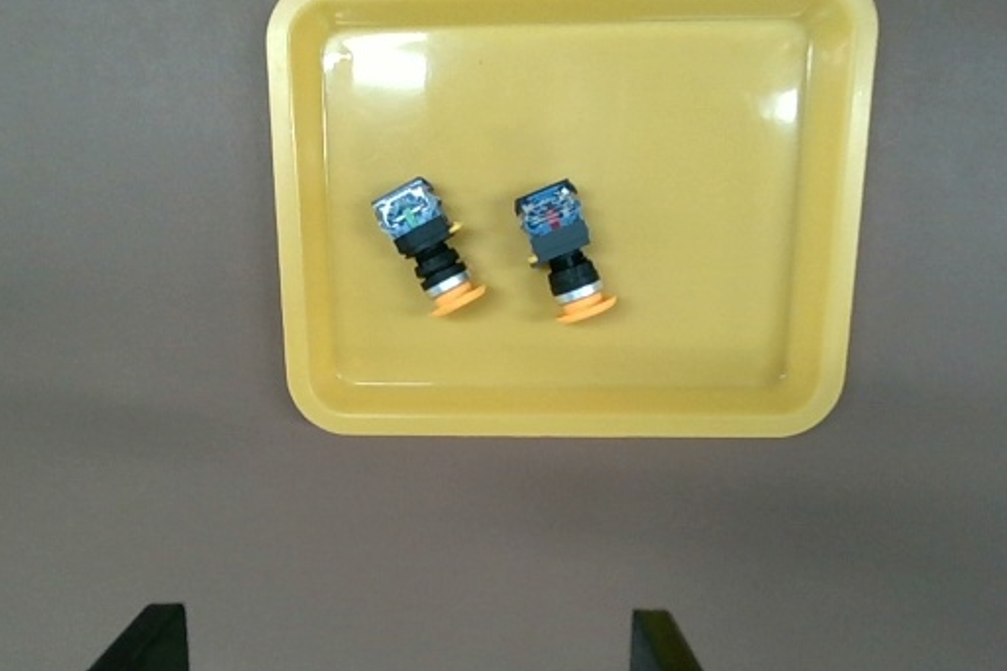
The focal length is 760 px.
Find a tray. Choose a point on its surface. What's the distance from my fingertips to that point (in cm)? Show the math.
Where the fingertips would meet: pixel (416, 626), depth ≈ 16.4 cm
Tray: pixel (697, 134), depth ≈ 44.6 cm
Forward = object depth − fingertip depth = 44.6 − 16.4 = 28.2 cm
Right of the fingertips ≈ 14.7 cm
Down from the fingertips ≈ -18.7 cm
Distance = √(forward² + right² + down²) = √(28.2² + 14.7² + (-18.7)²) = 36.9 cm
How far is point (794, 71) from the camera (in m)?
0.435
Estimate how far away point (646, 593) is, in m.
0.508
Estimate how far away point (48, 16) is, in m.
0.454
